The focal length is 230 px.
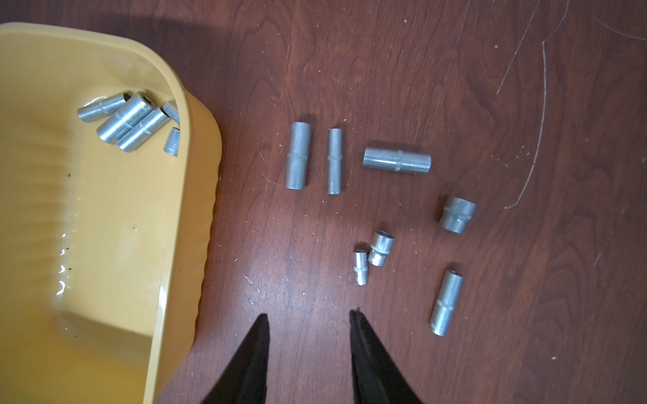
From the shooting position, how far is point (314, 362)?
0.19 m

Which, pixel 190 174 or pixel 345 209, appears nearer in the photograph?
pixel 190 174

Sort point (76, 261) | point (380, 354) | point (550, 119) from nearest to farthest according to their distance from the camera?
1. point (380, 354)
2. point (550, 119)
3. point (76, 261)

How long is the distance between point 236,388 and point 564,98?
252mm

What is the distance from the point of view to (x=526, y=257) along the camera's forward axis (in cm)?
17.0

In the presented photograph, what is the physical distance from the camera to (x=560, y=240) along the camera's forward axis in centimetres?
16.7

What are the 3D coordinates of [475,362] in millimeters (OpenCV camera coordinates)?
(125, 119, 177)

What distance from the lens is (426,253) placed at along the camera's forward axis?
0.18m

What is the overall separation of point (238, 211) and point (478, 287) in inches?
7.81

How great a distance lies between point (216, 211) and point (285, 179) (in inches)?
2.71

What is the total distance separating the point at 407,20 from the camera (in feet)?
0.56

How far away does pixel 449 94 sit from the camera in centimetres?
17.1

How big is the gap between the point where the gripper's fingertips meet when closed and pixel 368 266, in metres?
0.10

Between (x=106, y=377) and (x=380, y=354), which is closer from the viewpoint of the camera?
(x=380, y=354)

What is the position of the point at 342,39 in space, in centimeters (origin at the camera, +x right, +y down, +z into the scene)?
(2.2, -11.6, 17.7)

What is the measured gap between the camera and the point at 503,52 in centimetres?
16.5

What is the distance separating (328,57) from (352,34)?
2.5 centimetres

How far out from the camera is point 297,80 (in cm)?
18.2

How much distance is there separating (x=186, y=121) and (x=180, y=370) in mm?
204

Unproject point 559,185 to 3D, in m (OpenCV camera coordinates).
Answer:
(0.179, -0.009, 0.165)

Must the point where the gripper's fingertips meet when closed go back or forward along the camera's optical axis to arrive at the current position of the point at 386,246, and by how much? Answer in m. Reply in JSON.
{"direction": "forward", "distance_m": 0.071}

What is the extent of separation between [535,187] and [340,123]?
15.1 cm

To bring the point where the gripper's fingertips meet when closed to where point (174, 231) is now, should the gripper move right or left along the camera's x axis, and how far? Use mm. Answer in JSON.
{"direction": "left", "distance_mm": 80}

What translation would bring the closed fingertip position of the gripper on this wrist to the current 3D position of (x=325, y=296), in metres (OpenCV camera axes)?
(0.008, 0.024, 0.092)

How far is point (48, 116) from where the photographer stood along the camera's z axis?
0.609 feet

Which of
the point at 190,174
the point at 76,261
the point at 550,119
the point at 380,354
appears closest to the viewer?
the point at 380,354

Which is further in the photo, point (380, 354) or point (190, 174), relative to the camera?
point (190, 174)
